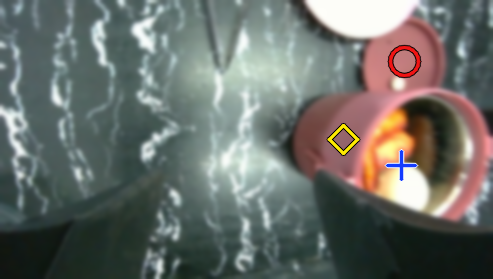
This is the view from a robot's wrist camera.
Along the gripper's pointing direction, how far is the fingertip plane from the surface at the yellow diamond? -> 7.7 centimetres.
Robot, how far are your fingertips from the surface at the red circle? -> 38.2 centimetres.
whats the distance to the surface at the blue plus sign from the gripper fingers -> 22.0 centimetres.
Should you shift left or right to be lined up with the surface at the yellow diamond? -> Right.
